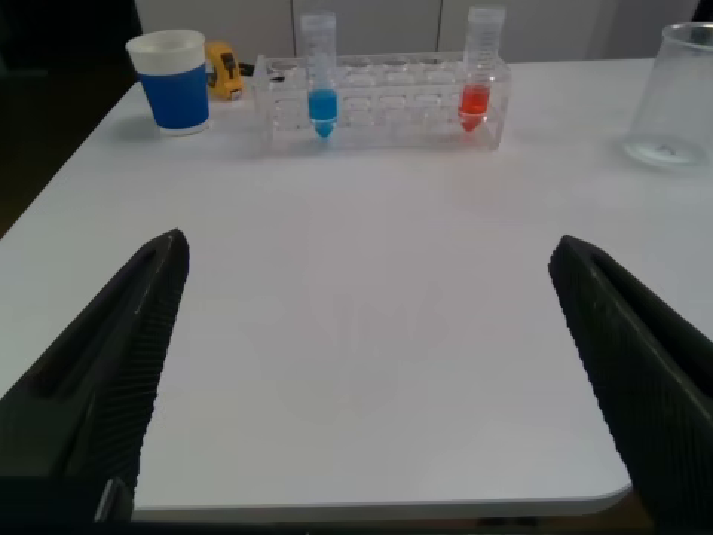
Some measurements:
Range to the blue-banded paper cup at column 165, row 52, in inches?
About 18.1 in.
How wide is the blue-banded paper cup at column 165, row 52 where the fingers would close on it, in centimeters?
About 6.3 cm, judging by the image.
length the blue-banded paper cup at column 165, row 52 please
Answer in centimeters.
I'd put the blue-banded paper cup at column 165, row 52 at 10.6 cm.
